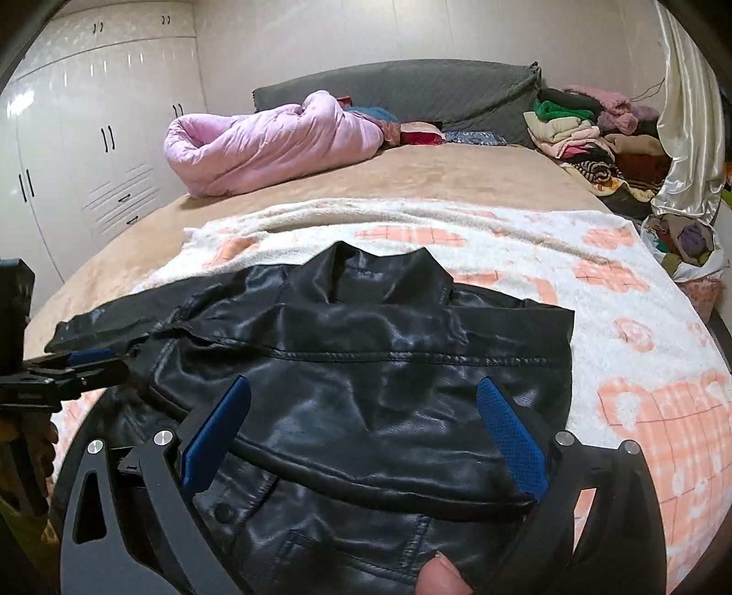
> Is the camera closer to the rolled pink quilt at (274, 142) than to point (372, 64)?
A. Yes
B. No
A. Yes
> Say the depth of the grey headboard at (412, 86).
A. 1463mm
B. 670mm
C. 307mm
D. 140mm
A. 1463mm
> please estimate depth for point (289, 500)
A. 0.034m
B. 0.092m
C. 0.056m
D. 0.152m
D. 0.152m
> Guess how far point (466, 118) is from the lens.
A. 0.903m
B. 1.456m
B. 1.456m
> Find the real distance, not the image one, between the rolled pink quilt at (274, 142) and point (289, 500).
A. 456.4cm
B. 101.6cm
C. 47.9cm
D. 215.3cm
B. 101.6cm
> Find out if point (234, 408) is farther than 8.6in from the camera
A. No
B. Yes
A. No
